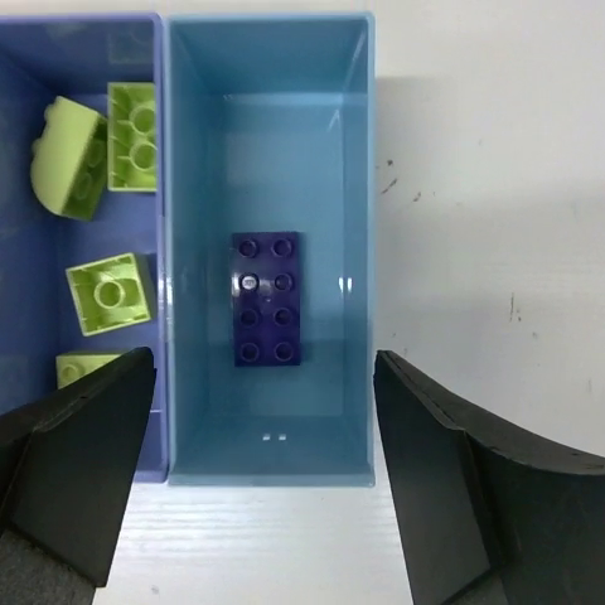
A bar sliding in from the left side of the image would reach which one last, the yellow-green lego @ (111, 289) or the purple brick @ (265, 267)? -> the purple brick
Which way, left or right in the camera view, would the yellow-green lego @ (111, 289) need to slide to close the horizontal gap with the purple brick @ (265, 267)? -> right
